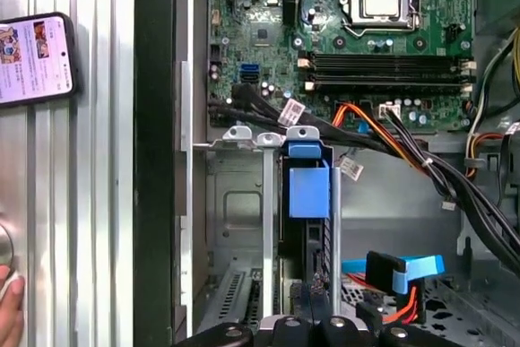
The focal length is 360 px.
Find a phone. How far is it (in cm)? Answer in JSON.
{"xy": [37, 59], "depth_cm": 32.5}
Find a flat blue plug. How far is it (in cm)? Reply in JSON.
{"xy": [423, 266], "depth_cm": 15.0}
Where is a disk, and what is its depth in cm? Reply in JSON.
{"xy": [309, 195], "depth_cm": 18.6}
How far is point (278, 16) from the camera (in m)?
0.33
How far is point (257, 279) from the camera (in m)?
0.31
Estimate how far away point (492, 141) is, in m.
0.29
